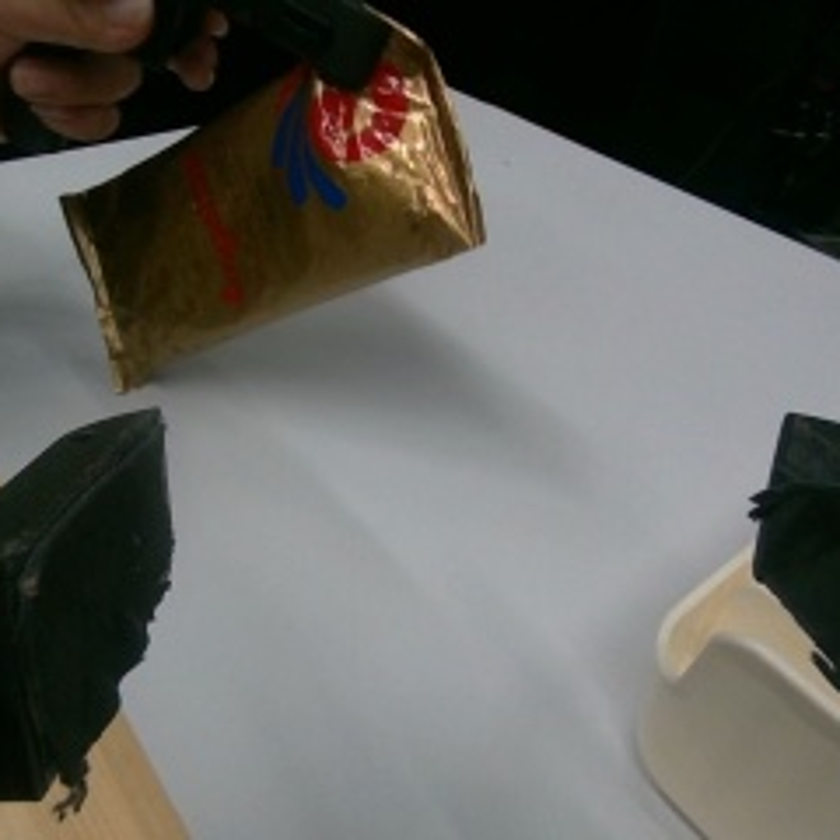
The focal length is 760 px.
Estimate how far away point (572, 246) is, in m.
0.488
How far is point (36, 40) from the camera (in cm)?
25.8
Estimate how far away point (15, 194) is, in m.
0.501
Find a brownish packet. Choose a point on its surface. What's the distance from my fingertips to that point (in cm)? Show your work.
Where the fingertips would meet: pixel (447, 463), depth ≈ 11.2 cm
Brownish packet: pixel (309, 197), depth ≈ 28.3 cm
Ahead = object depth - fingertip depth = 28.3 - 11.2 = 17.1 cm
Right of the fingertips ≈ -3.8 cm
Down from the fingertips ≈ -8.9 cm
Straight-line distance = √(ahead² + right² + down²) = √(17.1² + (-3.8)² + (-8.9)²) = 19.6 cm
